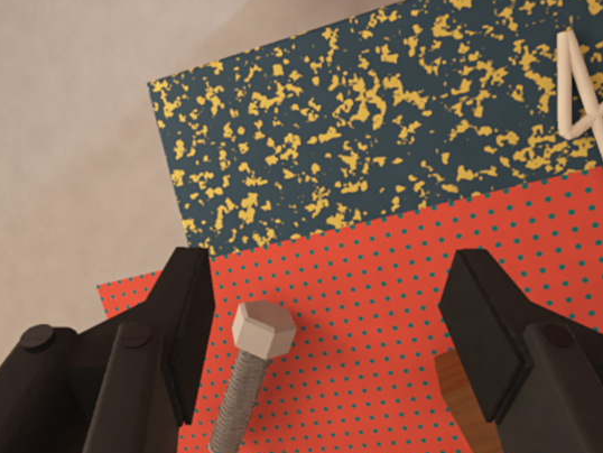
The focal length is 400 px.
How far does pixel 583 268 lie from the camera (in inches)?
7.90

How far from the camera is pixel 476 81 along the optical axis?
0.20 m

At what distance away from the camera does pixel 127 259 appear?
0.97 metres

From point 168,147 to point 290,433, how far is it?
19.5cm

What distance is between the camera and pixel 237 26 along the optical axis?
2.692 ft

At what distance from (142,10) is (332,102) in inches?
33.01

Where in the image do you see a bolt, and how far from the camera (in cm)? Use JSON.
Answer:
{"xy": [259, 339], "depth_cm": 21.3}

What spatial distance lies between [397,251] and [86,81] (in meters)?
0.95

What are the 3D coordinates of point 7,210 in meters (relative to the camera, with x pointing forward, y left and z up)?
(1.033, 0.763, 0.042)

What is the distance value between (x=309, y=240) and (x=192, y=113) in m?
0.10

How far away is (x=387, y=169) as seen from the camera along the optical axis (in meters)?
0.21

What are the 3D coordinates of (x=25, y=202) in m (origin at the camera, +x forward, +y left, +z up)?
(1.016, 0.705, 0.062)

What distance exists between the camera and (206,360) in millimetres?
260

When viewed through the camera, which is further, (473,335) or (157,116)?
(157,116)

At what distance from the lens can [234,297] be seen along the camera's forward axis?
0.25 meters

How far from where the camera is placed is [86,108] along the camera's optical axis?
93.1cm
